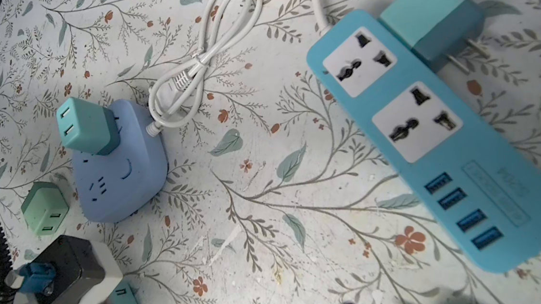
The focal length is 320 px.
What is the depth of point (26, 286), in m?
0.18
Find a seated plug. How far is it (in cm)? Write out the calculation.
Location: (81, 124)
Edge pixels: (82, 151), (94, 103)
Size in pixels = sqrt((94 - 82)^2 + (151 - 103)^2) = 49 px
True size ≈ 4.3 cm
Distance from the camera = focal length * true size / size in pixels = 320 * 4.3 / 49 = 28.1 cm
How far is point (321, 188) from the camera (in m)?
0.23
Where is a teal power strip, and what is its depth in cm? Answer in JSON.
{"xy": [440, 140], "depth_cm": 17.7}
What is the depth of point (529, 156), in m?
0.18
